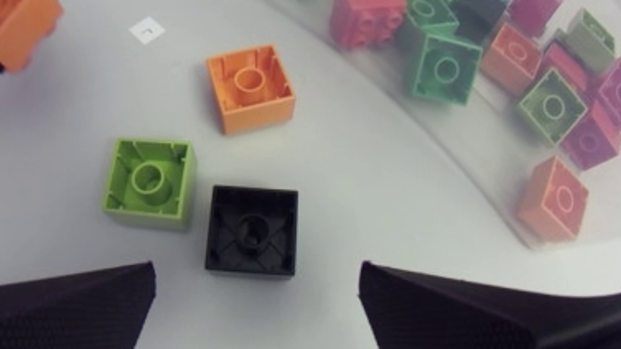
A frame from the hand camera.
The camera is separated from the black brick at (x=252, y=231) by 134 millimeters.
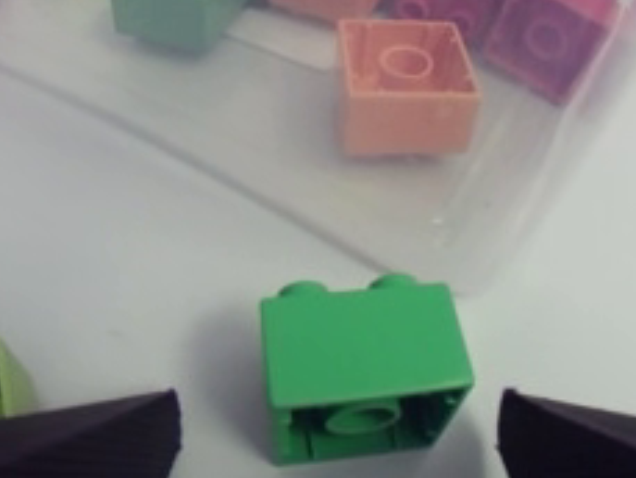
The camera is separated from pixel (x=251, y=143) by 138 millimeters.
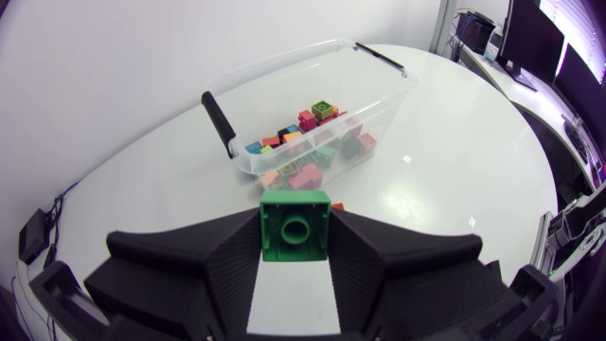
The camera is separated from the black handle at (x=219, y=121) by 221 millimeters.
